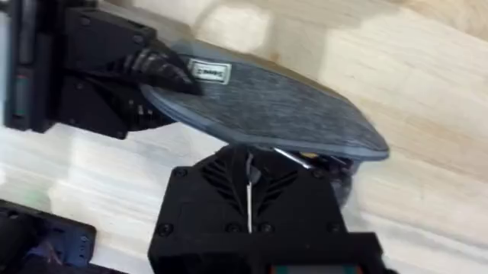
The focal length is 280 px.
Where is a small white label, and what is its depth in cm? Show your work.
Position in the image: (212, 72)
Endpoints: (207, 82), (210, 62)
Apparent span = √((210 − 207)² + (82 − 62)²) = 20 px
Physical span ≈ 1.9 cm
Depth = focal length × physical span / apparent span = 280 × 1.9 / 20 = 26.6 cm
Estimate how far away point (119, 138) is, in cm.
22.8
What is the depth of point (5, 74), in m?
0.180
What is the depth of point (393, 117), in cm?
30.7
